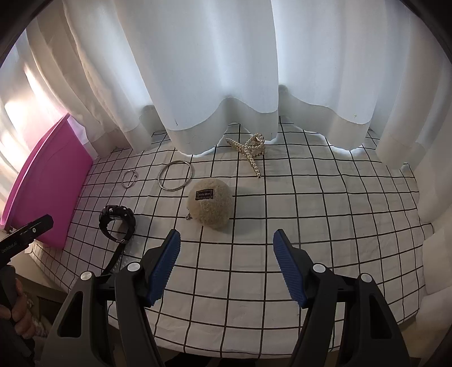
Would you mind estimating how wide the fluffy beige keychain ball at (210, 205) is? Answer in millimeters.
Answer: 66 millimeters
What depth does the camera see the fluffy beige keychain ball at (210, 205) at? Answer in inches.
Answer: 9.1 inches
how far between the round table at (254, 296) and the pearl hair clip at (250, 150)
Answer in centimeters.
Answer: 23.2 centimeters
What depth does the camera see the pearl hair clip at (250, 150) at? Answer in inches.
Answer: 11.7 inches
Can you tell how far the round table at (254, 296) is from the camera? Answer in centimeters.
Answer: 19.2 centimeters
